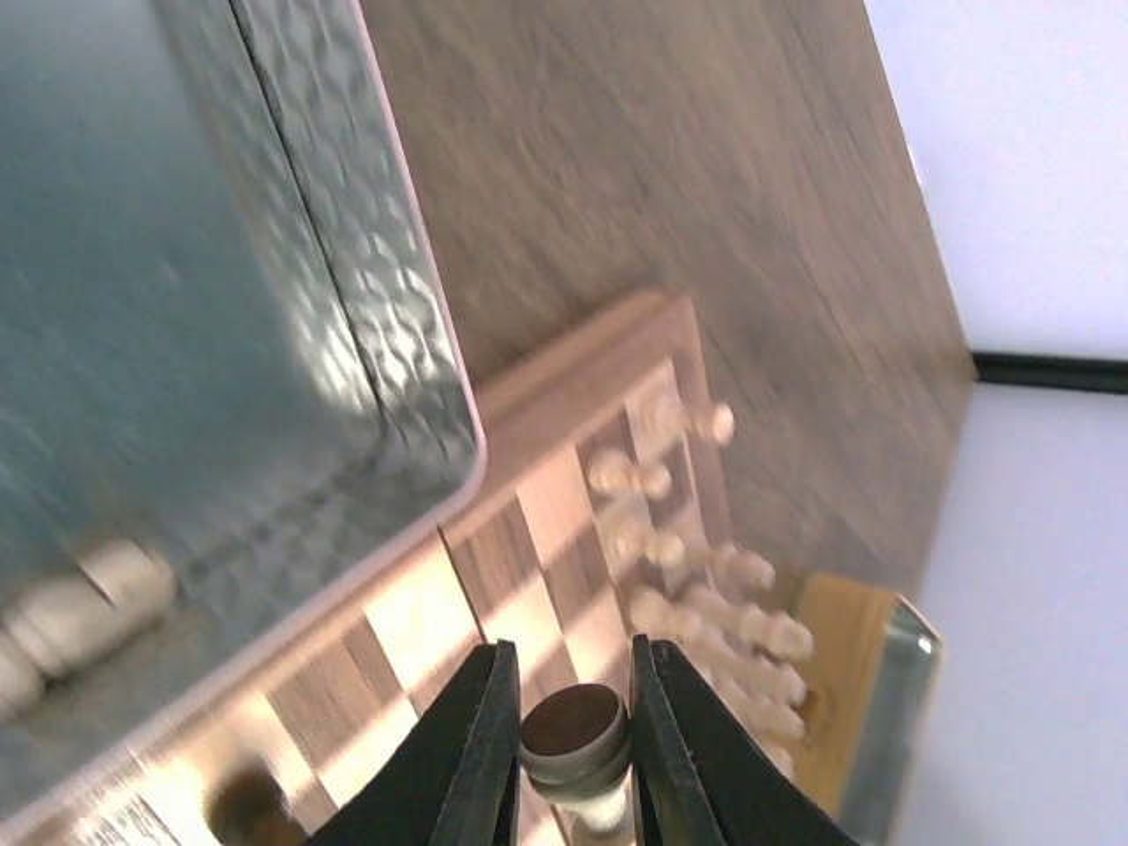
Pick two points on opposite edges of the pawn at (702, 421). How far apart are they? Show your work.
Physical size ≈ 3.5 cm
Endpoints: (645, 414), (734, 426)
Size in pixels = sqrt((734 - 645)^2 + (426 - 414)^2) = 90 px
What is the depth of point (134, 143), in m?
0.147
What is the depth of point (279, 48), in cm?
15.1
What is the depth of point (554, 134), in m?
0.243
